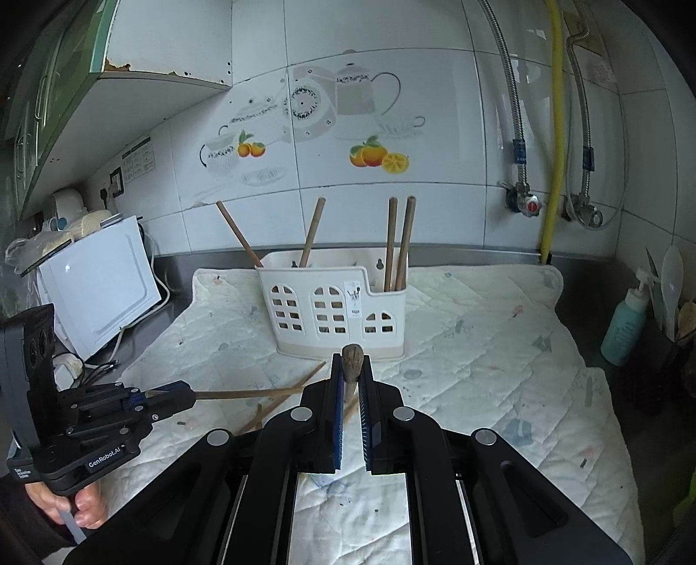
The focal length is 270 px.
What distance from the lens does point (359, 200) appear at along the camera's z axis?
0.447 metres

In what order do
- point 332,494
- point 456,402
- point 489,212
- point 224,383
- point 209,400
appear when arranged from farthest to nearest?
1. point 489,212
2. point 224,383
3. point 209,400
4. point 456,402
5. point 332,494

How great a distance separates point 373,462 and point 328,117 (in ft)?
1.566

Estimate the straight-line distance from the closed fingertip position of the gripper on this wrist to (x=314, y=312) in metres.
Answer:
0.218

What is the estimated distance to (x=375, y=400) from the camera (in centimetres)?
8.8

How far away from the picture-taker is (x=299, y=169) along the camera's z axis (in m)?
0.443

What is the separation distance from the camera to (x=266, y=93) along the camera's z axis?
0.378 meters

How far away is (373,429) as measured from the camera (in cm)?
7.5

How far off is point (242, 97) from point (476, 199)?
1.572 ft

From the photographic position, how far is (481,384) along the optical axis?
0.297 metres

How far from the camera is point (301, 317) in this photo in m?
0.352

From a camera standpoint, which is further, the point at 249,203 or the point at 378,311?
the point at 249,203

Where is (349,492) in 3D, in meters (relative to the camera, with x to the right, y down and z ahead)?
(0.002, 0.182, 0.200)

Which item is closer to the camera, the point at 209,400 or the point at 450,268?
the point at 209,400

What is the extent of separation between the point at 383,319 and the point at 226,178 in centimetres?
43.0

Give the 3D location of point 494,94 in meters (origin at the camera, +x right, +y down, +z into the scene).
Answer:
(0.241, -0.331, 0.295)

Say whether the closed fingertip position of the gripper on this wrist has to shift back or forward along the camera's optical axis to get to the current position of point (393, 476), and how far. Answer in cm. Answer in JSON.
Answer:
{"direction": "forward", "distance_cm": 8.0}

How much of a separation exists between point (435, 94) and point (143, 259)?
2.378 ft

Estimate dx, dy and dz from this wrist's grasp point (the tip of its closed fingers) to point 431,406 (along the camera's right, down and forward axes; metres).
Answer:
(0.097, 0.093, 0.153)

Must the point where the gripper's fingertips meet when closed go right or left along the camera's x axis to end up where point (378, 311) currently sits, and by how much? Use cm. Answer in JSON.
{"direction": "right", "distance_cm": 3.7}

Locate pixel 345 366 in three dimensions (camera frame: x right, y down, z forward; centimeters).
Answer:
(-0.1, 3.3, 12.1)

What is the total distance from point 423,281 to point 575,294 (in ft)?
1.057

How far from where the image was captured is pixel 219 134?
1.420 feet

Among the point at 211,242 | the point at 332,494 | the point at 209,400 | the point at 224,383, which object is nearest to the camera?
the point at 332,494

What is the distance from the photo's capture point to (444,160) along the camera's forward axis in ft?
1.242

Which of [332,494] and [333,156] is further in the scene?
[333,156]

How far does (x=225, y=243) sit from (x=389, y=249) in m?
0.439
